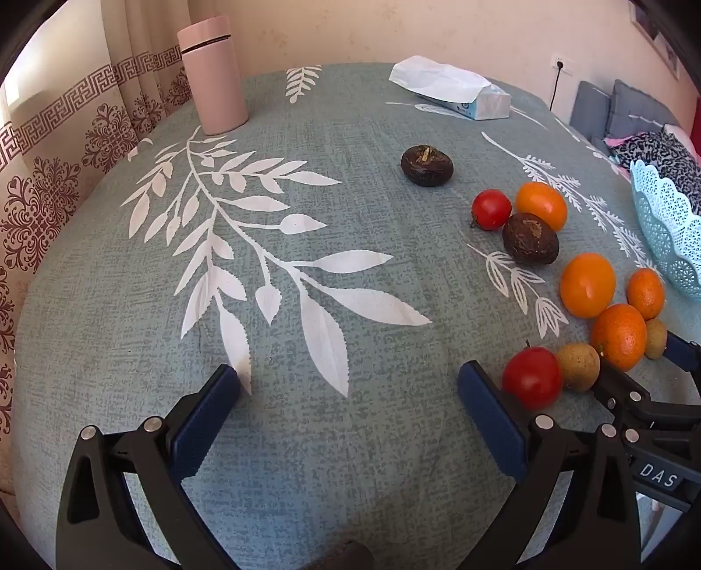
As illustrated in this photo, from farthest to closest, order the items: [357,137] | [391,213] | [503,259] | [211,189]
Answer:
1. [357,137]
2. [211,189]
3. [391,213]
4. [503,259]

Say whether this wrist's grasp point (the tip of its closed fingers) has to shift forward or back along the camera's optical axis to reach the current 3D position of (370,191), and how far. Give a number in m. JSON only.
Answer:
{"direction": "forward", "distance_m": 0.051}

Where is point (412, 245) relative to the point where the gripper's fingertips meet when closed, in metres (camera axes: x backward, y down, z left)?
(-0.021, -0.060, -0.037)

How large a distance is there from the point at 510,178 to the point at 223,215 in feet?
0.785

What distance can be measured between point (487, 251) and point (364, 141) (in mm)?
154

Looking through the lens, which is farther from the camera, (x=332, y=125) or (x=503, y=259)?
(x=332, y=125)

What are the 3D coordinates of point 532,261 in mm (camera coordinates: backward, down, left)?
(-129, -16, -107)

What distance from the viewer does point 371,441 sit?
9.3cm

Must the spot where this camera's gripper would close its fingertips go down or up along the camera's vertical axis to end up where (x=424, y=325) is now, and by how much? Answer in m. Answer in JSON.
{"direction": "up", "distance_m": 0.018}

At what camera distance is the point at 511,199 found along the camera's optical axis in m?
0.178

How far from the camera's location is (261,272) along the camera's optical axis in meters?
0.144

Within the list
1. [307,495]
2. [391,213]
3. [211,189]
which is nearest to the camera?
[307,495]

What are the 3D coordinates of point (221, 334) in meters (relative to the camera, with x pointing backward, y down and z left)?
(-0.122, 0.022, 0.062)

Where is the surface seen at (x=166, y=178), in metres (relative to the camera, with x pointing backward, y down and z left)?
(-0.206, -0.110, 0.179)

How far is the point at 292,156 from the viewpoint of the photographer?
213 millimetres

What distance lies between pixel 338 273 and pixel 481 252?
8.7 centimetres

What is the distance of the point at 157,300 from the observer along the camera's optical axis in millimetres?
135

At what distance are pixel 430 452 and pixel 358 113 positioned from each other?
323 millimetres

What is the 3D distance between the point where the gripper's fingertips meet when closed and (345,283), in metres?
0.039

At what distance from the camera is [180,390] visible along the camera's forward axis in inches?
4.11

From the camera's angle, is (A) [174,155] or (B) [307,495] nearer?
(B) [307,495]

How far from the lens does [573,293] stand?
110mm

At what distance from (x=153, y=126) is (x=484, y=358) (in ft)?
2.100

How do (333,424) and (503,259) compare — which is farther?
(503,259)

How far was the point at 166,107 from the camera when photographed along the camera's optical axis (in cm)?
40.3

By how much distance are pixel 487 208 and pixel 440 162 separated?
0.175 feet

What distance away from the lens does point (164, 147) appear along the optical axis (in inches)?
10.05
